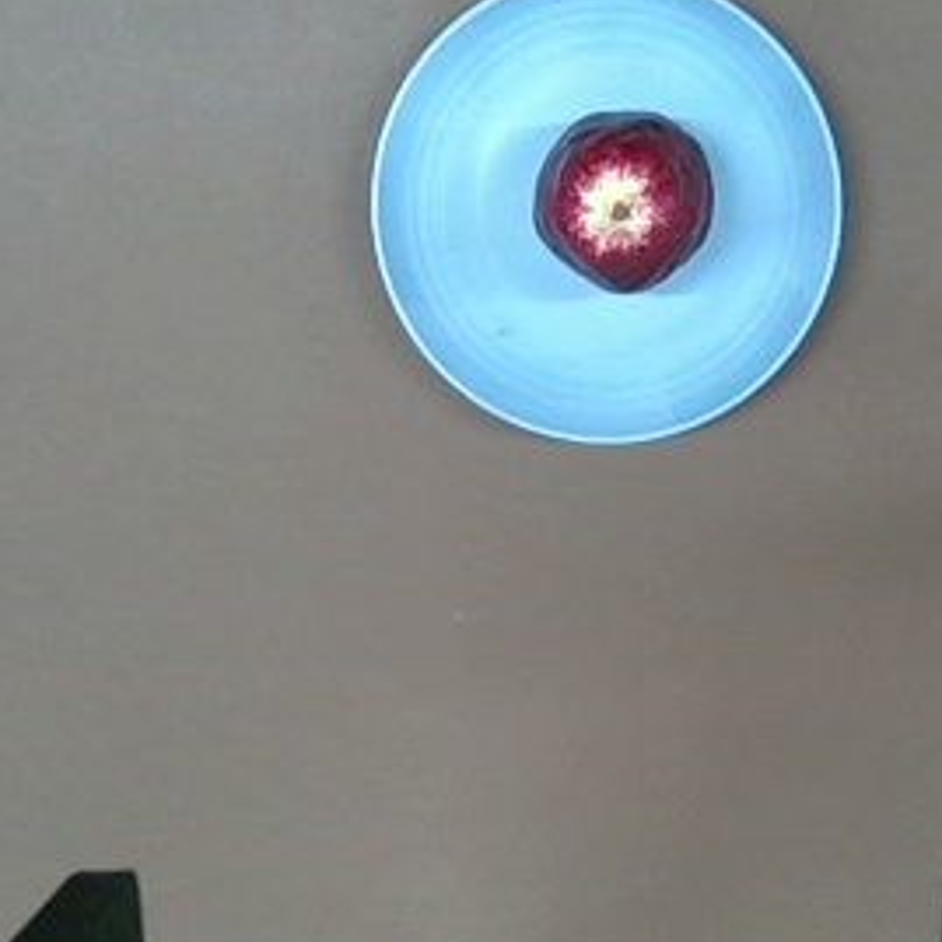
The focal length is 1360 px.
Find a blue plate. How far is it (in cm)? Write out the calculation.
Position in the image: (583, 362)
Opposite edges: (397, 309), (814, 101)
Span in the image = √((814 - 397)² + (309 - 101)²) = 466 px
Real span ≈ 19.7 cm
Depth = focal length × real span / span in the image = 1360 × 19.7 / 466 = 57.5 cm
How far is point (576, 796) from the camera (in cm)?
65.8
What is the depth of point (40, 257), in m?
0.61
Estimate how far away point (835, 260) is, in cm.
56.8
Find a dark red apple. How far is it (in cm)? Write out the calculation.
Position in the image: (621, 211)
Opposite edges: (563, 259), (687, 135)
Span in the image = √((687 - 563)² + (259 - 135)²) = 175 px
Real span ≈ 6.7 cm
Depth = focal length × real span / span in the image = 1360 × 6.7 / 175 = 52.1 cm
